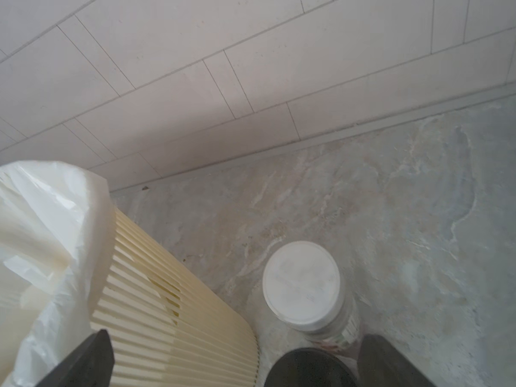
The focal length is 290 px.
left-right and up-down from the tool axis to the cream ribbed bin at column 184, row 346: 4.1cm left, then 12.4cm down.
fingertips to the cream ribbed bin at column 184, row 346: 15.9cm.
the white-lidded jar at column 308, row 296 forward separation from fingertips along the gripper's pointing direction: 10.0cm.
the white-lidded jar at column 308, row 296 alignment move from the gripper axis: 5.5cm right, then 8.5cm down.
